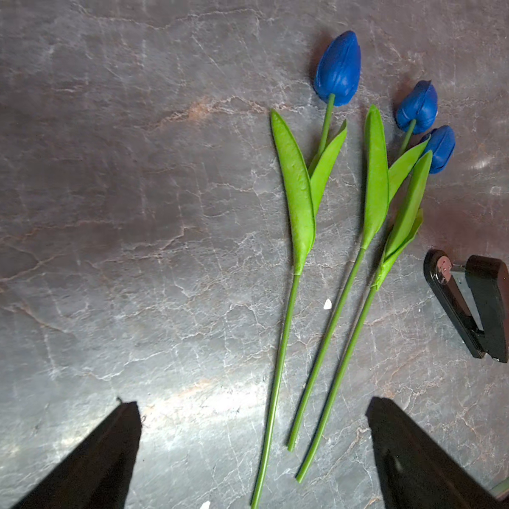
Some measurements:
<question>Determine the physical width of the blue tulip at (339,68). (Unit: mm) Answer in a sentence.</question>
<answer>The span of the blue tulip at (339,68) from edge to edge is 31 millimetres.</answer>
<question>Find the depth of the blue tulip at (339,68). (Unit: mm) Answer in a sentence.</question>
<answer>From the look of it, the blue tulip at (339,68) is 207 millimetres from the camera.</answer>
